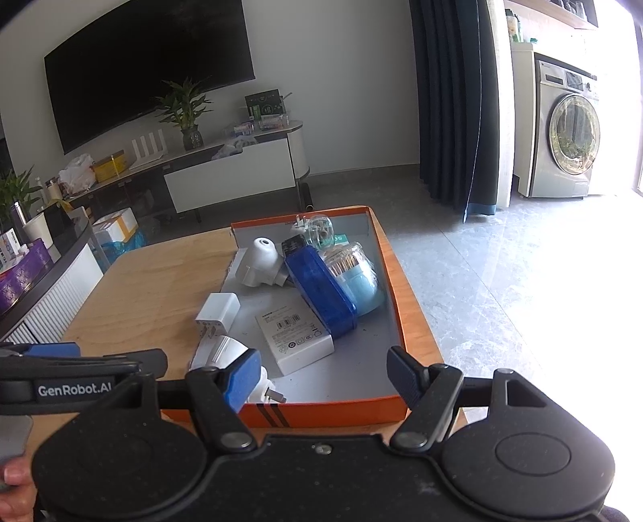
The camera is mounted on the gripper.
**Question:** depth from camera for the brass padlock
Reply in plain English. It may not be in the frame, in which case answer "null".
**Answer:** null

**Question:** Checking: how far is the orange-rimmed tray near (x=376, y=341) from my camera right now? Reply in plain English. It may not be in the frame, in which case answer "null".
**Answer:** Judging by eye, the orange-rimmed tray near (x=376, y=341) is 11.8 inches from the camera.

**Question:** Any white cube charger in view? (yes/no)
**Answer:** Yes.

**Question:** the blue case how wide
Reply in plain English. It may not be in the frame, in which case answer "null".
**Answer:** The blue case is roughly 1.4 inches across.

